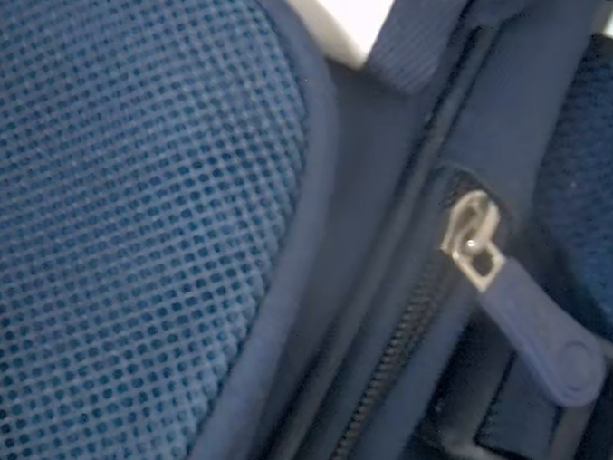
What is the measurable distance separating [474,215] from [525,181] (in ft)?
0.04

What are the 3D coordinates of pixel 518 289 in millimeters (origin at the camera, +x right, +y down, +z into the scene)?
(33, 10, 107)

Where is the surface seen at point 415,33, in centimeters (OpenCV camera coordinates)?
(1.6, -2.8, 10.5)

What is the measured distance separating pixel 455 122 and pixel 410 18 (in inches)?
0.70

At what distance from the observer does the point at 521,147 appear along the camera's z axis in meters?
0.11

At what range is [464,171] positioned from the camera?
10.9cm

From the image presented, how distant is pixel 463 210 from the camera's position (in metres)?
0.11

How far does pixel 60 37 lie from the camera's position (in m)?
0.09

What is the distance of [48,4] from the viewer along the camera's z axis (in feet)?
0.30

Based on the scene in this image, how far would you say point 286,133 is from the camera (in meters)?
0.09

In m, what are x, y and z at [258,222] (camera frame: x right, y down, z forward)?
(-0.007, -0.001, 0.082)

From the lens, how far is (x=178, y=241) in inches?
3.17

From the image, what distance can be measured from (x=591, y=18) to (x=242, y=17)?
2.75 inches

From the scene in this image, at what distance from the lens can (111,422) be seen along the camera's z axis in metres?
0.07

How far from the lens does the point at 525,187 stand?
0.368ft
